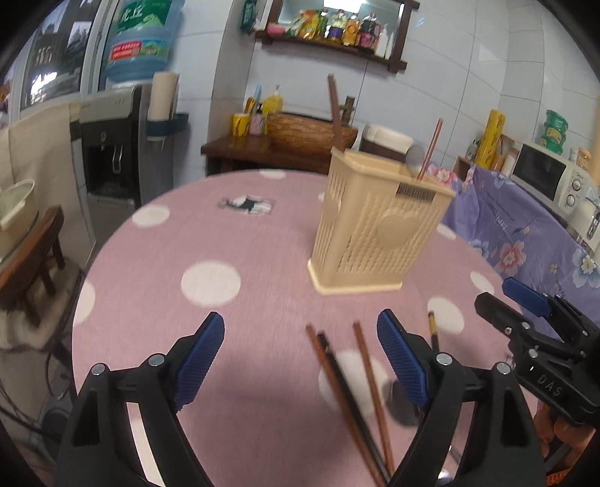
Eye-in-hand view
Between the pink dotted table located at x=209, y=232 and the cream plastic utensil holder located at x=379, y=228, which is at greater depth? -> pink dotted table
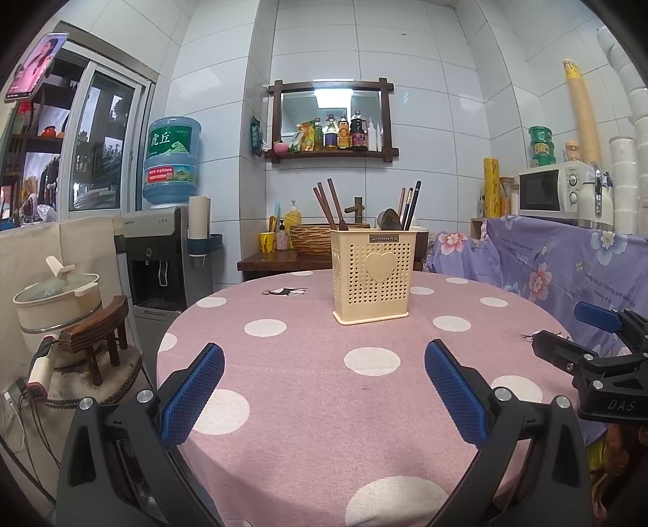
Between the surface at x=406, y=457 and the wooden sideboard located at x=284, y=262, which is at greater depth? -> wooden sideboard located at x=284, y=262
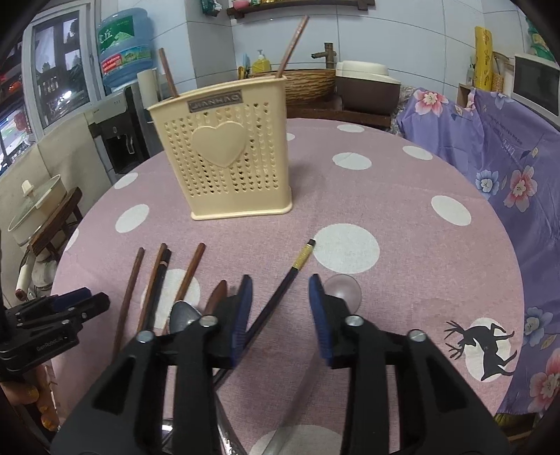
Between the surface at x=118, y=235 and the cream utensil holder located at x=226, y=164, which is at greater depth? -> surface at x=118, y=235
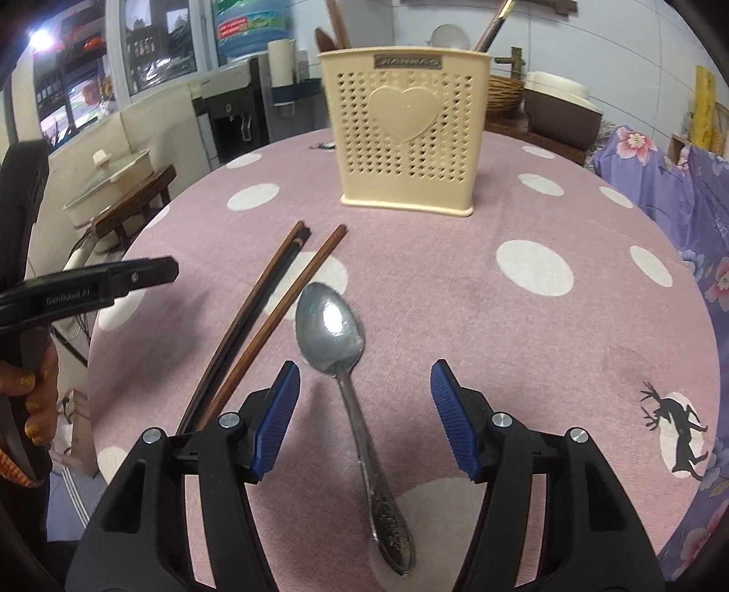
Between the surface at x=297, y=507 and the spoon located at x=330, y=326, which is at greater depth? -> spoon located at x=330, y=326
